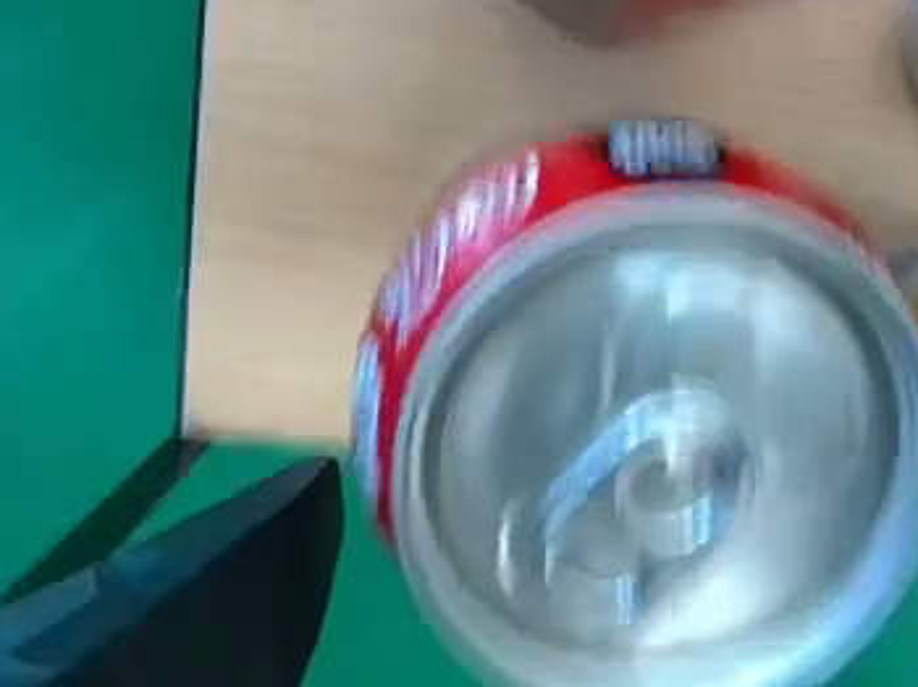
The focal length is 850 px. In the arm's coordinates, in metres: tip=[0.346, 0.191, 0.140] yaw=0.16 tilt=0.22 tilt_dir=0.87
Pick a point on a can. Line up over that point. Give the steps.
Can: at (651, 449)
Going straight down, the gripper lands at: (652, 497)
Offset right in the image ≈ -0.002 m
Offset up in the image ≈ 0.008 m
Image right, in the arm's axes = (cos(yaw), sin(yaw)) = (cos(0.16), sin(0.16)) = (0.987, 0.159)
Image up, in the arm's axes = (-sin(yaw), cos(yaw)) = (-0.159, 0.987)
Move = offset right × image right + offset up × image up = -0.002 × (0.987, 0.159) + 0.008 × (-0.159, 0.987) = (-0.003, 0.008) m
New position = tip + move = (0.346, 0.191) + (-0.003, 0.008) = (0.343, 0.199) m
Distance to move = √((-0.003)² + 0.008²) = 0.009 m
Lined up already (within 0.02 m)? 0.009 < 0.02, so yes
